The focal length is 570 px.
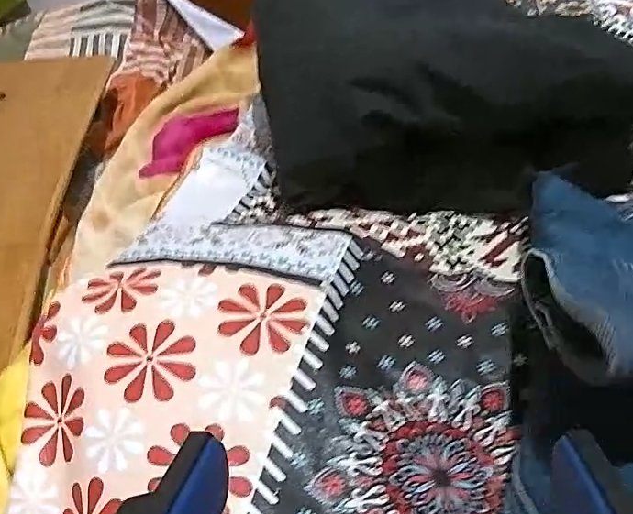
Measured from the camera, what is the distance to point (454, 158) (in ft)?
1.038

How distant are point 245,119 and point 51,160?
0.227 metres

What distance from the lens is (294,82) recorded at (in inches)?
12.53

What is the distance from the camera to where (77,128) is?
0.564 m

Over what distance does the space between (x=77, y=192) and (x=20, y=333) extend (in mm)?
202

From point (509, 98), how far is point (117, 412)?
0.814 ft

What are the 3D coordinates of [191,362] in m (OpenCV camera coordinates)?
(-0.053, 0.043, 0.229)

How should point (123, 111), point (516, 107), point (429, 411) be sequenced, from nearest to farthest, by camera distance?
point (429, 411) → point (516, 107) → point (123, 111)

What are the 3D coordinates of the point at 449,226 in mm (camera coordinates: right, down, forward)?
(80, -19, 333)

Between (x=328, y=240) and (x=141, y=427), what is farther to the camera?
(x=328, y=240)

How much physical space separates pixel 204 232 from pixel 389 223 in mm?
105

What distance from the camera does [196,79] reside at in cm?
54.3

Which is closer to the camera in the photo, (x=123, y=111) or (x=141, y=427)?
(x=141, y=427)

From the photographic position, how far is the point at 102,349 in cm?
23.1

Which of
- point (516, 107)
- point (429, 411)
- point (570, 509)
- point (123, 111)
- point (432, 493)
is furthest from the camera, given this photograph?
point (123, 111)

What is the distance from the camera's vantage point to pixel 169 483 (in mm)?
95

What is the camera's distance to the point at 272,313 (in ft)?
0.824

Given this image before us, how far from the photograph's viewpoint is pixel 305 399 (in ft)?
0.733

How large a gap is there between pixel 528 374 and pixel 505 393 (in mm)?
14

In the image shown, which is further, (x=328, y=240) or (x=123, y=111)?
(x=123, y=111)

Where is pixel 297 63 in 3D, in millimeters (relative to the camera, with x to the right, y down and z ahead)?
(-13, -115, 321)

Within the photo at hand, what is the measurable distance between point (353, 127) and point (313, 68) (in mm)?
47

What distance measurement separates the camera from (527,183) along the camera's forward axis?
0.322 metres
